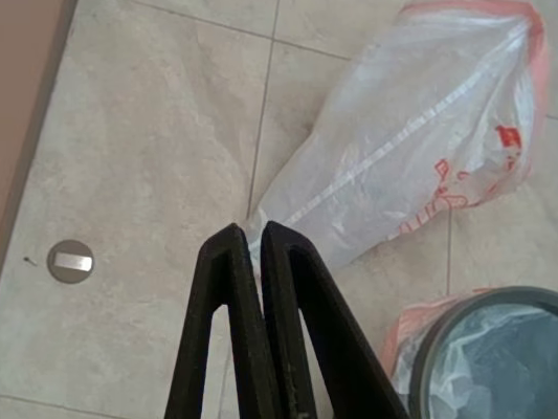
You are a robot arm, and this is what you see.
Along the camera's viewing axis, pixel (347, 189) is 86.8 cm out.
In this image, the depth of pixel (501, 136) is roughly 84.7 cm.
From the look of it, pixel (430, 217) is 94.0 cm from the camera.
The distance from the camera to pixel (116, 156) is 93.8 cm.
Looking through the camera, pixel (157, 364) is about 82.5 cm away.
The estimated depth of pixel (38, 66) from the camera is 84.4 cm.
The depth of pixel (16, 251) is 83.4 cm.
A straight line from pixel (157, 364) to pixel (116, 156) would be 30.0 cm long.
